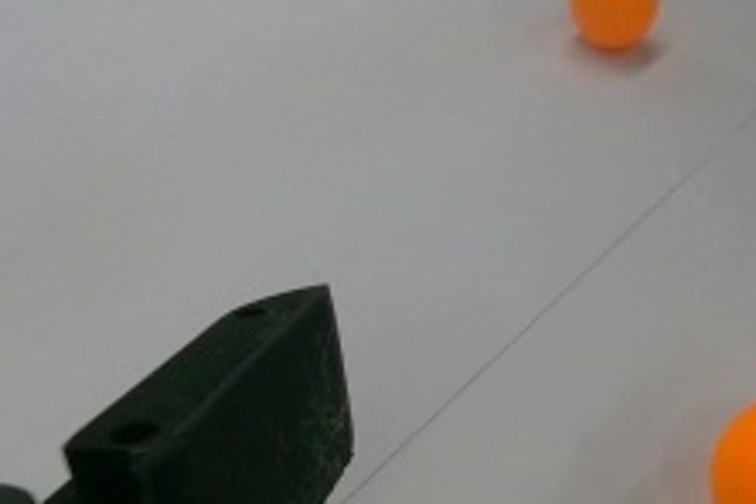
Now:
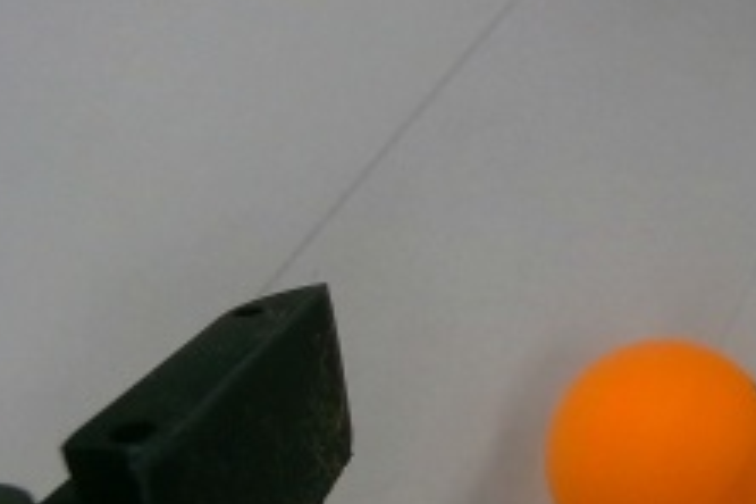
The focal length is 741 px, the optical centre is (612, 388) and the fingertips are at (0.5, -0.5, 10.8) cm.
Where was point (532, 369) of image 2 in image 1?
[688, 424]
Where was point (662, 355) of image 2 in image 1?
out of view
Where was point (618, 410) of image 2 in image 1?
out of view
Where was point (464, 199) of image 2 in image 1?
[643, 308]
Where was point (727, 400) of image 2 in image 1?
out of view
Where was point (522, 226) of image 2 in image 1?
[685, 328]
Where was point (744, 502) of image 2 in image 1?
out of view
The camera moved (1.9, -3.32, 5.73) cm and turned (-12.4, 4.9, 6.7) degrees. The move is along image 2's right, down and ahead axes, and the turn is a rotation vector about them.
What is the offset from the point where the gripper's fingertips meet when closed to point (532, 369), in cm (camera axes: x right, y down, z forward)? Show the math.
Same point in image 1: (688, 424)
Lens distortion: small
Corrected for the turn = (688, 424) rotated by (12.4, -4.9, -6.7) degrees = (619, 257)
Parallax in y = 257 − 369 = -112 px
Pixels from centre = 257 − 388 = -131 px
Depth = (focal length × move down − pixels from centre × move ahead) / parallax = (741 × (-3.32) − (-131) × 5.73) / (-112) = (-2460.12 − (-750.63)) / (-112) = -1709.49 / (-112) = 15.3 cm
Right of the camera = (x − centre x) × depth / focal length = (532 − 612) × 15.3 / 741 = -1.7 cm
Down from the camera = (y − centre y) × depth / focal length = (369 − 388) × 15.3 / 741 = -0.4 cm
Offset = (right, down, depth) − fingertips = (-1.7, -0.4, 15.3) − (0.5, -0.5, 10.8) = (-2.2, 0.1, 4.5) cm
Would the fingertips close on that exact spot? no
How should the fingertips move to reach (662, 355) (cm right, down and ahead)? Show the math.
Same point in image 1: out of view, so can't triangulate
Depth by eye ≈ 11.9 cm
Right of the camera = (x − centre x) × depth / focal length = (662 − 612) × 11.9 / 741 = 0.8 cm
Down from the camera = (y − centre y) × depth / focal length = (355 − 388) × 11.9 / 741 = -0.5 cm
Offset = (right, down, depth) − fingertips = (0.8, -0.5, 11.9) − (0.5, -0.5, 10.8) = (0.3, 0.0, 1.1) cm
Would the fingertips close on that exact spot? maybe
